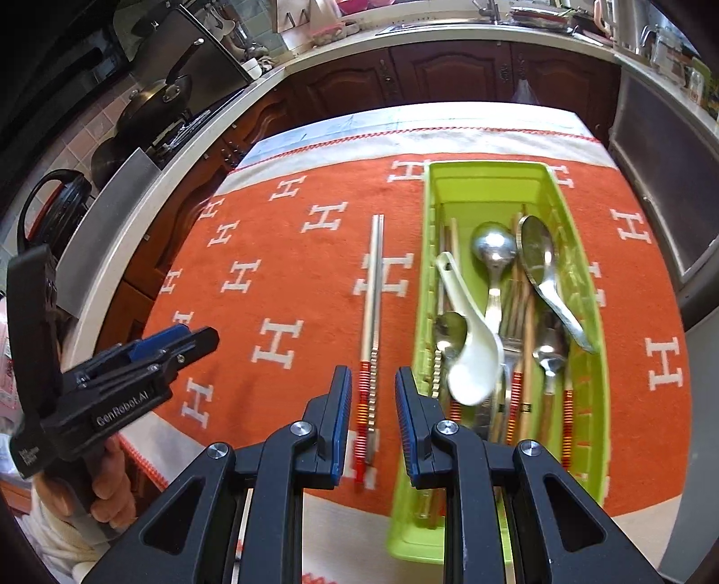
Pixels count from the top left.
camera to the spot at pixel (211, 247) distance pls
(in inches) About 13.7 inches.
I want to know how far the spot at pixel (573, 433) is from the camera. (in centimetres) It's about 13.2 centimetres away.
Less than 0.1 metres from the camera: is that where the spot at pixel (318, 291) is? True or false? False.
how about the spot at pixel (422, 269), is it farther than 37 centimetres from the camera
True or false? False.
